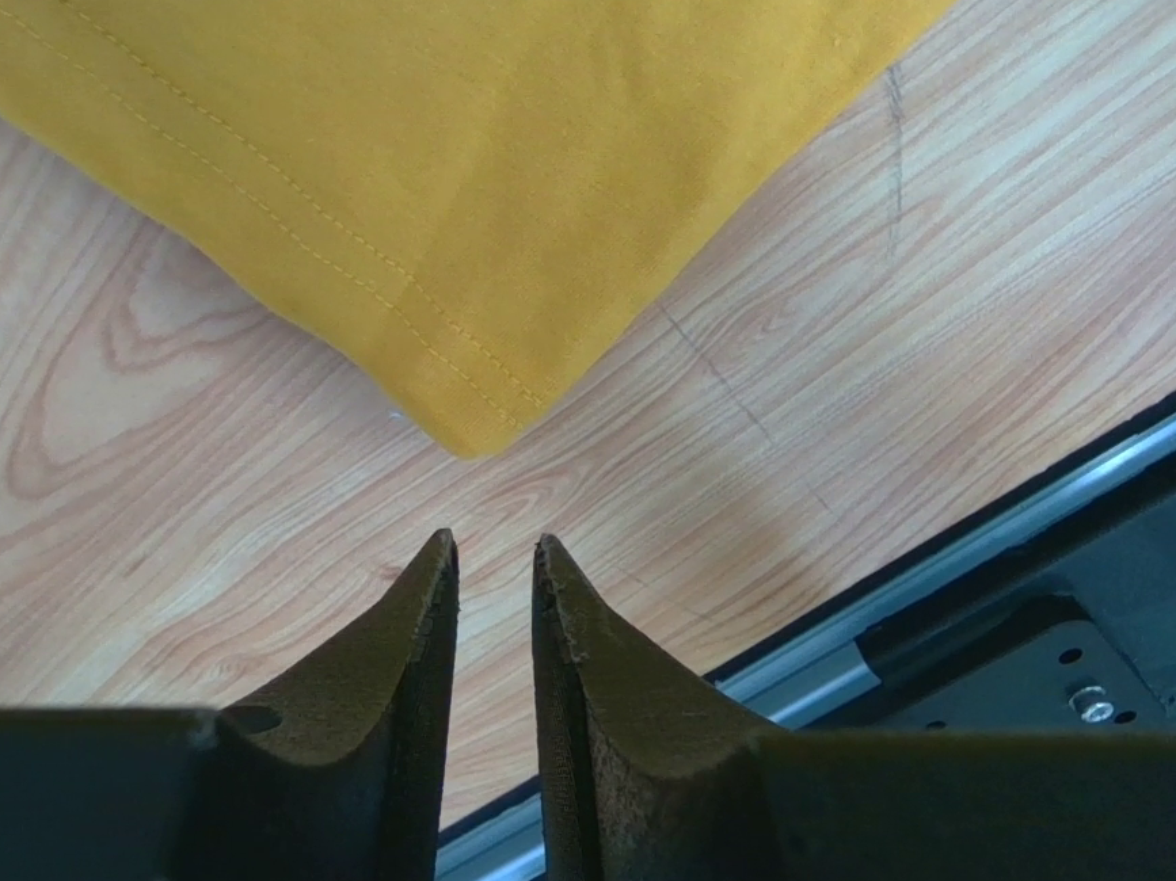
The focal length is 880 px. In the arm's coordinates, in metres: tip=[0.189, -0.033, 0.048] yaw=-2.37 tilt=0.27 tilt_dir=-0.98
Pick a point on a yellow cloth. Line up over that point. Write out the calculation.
Yellow cloth: pixel (453, 134)
Spot straight below the gripper: (487, 427)
Error right in the image ≈ -0.005 m
Error up in the image ≈ 0.058 m
Image right, in the arm's axes = (cos(yaw), sin(yaw)) = (cos(-2.37), sin(-2.37)) = (-0.717, -0.697)
Image up, in the arm's axes = (-sin(yaw), cos(yaw)) = (0.697, -0.717)
Move = error right × image right + error up × image up = -0.005 × (-0.717, -0.697) + 0.058 × (0.697, -0.717) = (0.044, -0.038) m
New position = tip + move = (0.189, -0.033) + (0.044, -0.038) = (0.233, -0.071) m
Distance to move = √(0.044² + (-0.038)²) = 0.058 m
Lined up before the move (within 0.02 m)? 0.058 ≥ 0.02, so no
